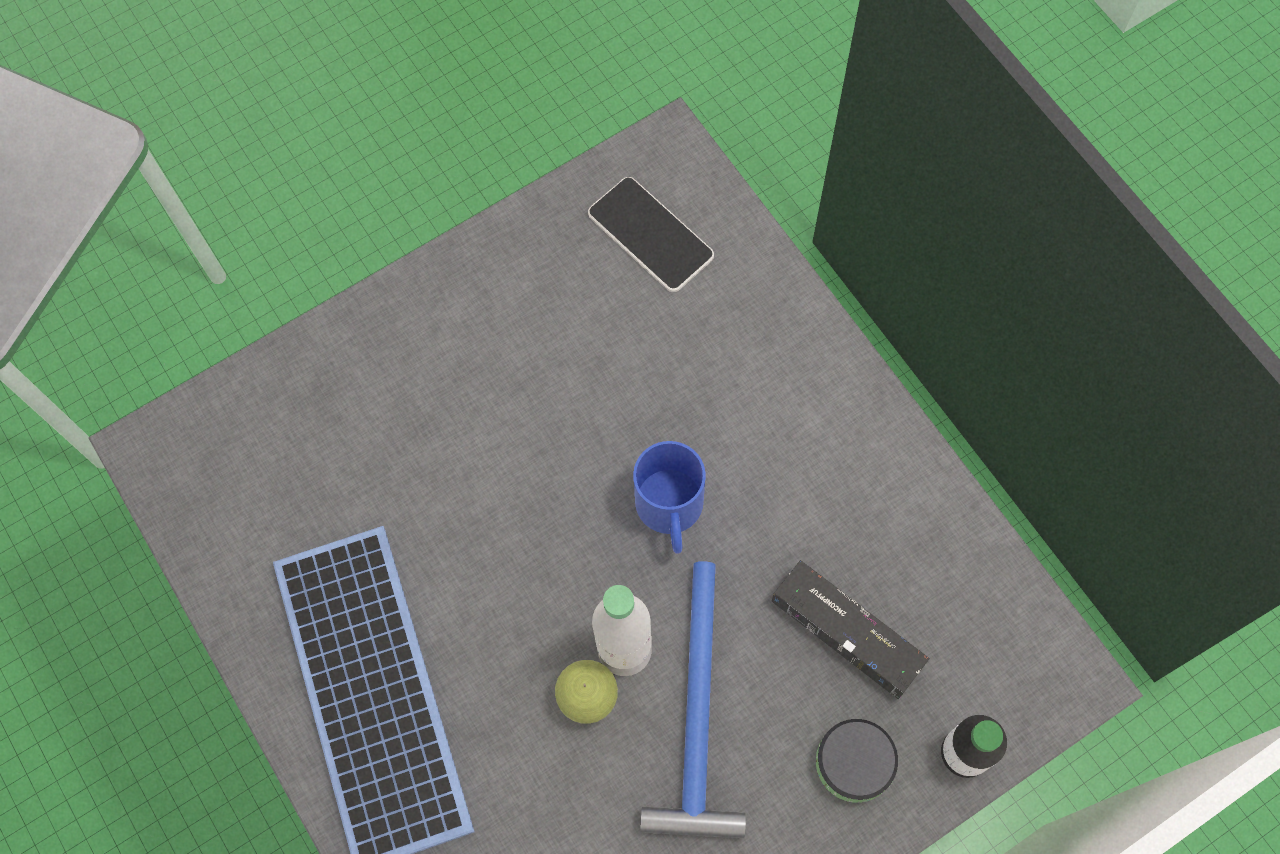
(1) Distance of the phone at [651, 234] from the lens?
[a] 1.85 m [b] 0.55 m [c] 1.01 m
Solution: a
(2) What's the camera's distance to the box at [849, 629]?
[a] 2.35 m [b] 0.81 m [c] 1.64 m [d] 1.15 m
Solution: c
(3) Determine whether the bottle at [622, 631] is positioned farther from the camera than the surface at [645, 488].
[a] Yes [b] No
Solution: b
